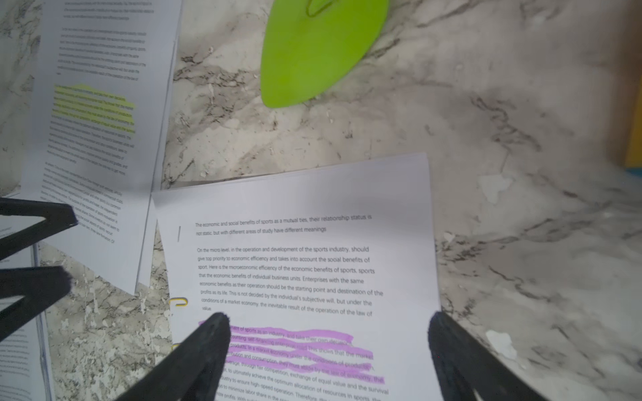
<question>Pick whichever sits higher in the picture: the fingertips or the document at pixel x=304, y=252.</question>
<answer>the document at pixel x=304, y=252</answer>
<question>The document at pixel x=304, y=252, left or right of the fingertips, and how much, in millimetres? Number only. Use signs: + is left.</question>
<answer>13</answer>
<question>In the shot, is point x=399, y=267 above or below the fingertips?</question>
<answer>above</answer>
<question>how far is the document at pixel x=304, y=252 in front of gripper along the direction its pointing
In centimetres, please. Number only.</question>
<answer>5.8</answer>
